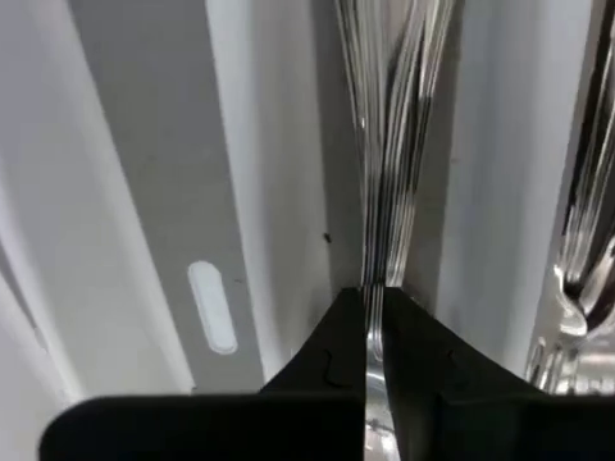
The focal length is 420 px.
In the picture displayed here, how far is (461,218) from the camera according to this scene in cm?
10.7

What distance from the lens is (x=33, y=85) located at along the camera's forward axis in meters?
0.103

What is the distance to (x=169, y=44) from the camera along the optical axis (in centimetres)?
10.1

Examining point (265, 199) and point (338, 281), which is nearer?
point (265, 199)

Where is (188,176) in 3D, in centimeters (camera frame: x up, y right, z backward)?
(1.6, -3.4, -12.0)

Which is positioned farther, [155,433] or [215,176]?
[215,176]

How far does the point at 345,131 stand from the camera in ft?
0.351

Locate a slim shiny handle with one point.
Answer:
(372, 372)

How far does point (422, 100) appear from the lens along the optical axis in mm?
98

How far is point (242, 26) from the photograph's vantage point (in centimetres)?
8.8

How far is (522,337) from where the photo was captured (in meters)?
0.099

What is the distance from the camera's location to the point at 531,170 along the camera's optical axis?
8.3 centimetres

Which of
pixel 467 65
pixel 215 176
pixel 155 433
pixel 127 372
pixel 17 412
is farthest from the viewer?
pixel 17 412

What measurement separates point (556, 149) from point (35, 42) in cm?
11.8

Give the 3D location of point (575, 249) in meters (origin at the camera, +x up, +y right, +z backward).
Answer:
(-0.005, 0.070, -0.105)

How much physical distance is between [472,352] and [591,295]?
6.3 cm

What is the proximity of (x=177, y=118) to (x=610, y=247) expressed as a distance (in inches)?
4.64

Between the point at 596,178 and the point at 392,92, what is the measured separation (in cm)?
5.3

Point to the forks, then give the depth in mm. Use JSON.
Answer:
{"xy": [388, 115], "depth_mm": 100}
